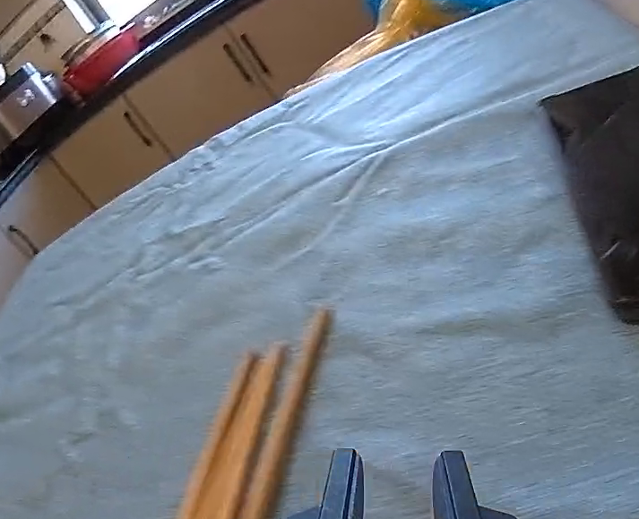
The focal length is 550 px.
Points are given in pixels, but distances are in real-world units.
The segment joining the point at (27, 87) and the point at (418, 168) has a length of 165.2 cm.
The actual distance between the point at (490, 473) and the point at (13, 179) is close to 165.4 cm.
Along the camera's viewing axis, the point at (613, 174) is 20.9 cm out.
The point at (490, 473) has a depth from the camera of 15.2 cm.
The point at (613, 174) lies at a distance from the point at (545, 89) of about 11.5 cm.
